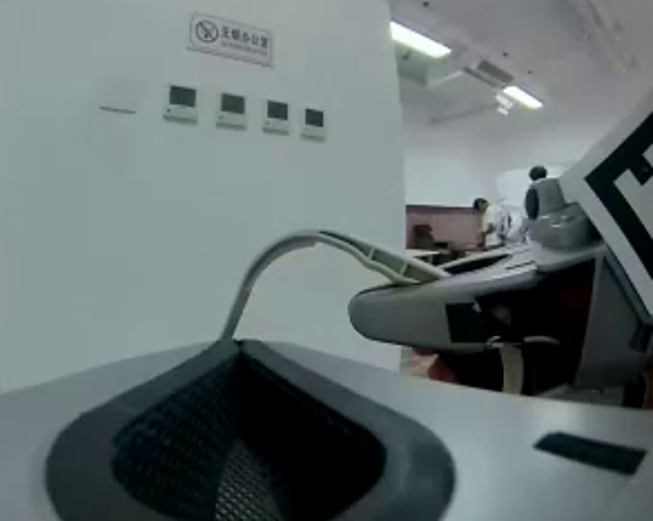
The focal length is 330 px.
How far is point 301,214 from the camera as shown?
966 mm

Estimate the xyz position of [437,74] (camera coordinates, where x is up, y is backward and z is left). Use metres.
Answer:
(2.269, -3.929, -1.532)

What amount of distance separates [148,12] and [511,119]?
21.110 ft

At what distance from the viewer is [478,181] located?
17.868 ft

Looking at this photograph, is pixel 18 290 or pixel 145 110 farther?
pixel 145 110

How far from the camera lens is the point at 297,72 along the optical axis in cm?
92.1

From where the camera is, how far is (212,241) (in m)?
0.81

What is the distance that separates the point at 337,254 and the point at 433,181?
4.15m

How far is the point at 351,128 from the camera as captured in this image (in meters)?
1.06

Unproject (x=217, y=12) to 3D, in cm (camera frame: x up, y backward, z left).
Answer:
(69.7, -74.3, 27.8)

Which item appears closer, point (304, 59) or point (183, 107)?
point (183, 107)

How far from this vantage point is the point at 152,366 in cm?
9.0

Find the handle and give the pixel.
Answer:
(270, 248)

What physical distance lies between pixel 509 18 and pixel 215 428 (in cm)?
521.7

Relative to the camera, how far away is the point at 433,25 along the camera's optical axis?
3.53 meters

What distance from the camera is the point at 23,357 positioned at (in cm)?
55.6

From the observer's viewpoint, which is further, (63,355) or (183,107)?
(183,107)

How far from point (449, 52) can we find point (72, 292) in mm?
4450
